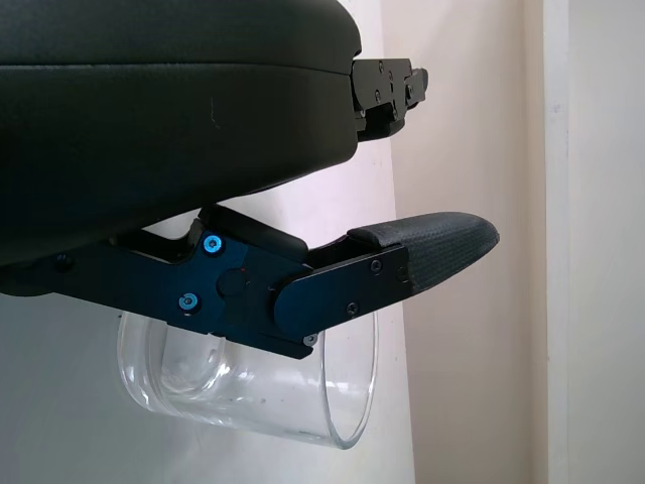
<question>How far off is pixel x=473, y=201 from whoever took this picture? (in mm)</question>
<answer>530 millimetres, roughly.</answer>
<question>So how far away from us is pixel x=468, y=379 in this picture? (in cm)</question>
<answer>It's roughly 59.4 centimetres from the lens.</answer>
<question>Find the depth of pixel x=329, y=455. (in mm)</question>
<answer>Maybe 274 millimetres.</answer>
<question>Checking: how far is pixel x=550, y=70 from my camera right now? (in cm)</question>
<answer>Maybe 35.5 centimetres.</answer>
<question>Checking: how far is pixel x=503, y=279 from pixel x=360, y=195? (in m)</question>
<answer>About 0.289 metres apart.</answer>
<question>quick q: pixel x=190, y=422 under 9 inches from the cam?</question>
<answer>Yes.</answer>
